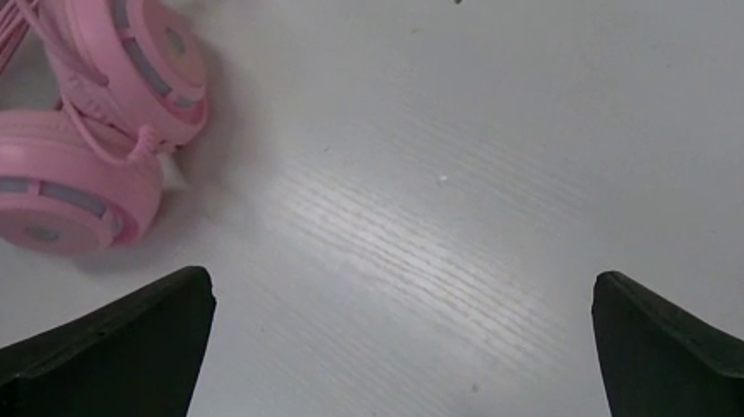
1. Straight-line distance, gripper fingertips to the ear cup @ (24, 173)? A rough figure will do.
Close to 245 mm.
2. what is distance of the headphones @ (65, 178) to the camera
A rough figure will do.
The headphones @ (65, 178) sits about 315 mm away.
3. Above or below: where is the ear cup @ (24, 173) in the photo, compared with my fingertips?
The ear cup @ (24, 173) appears above the fingertips in the photo.
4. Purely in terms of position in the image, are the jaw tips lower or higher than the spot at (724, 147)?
In the image, the jaw tips appear lower than the spot at (724, 147).
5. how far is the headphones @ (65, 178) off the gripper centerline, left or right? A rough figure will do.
Close to 167 mm to the left.
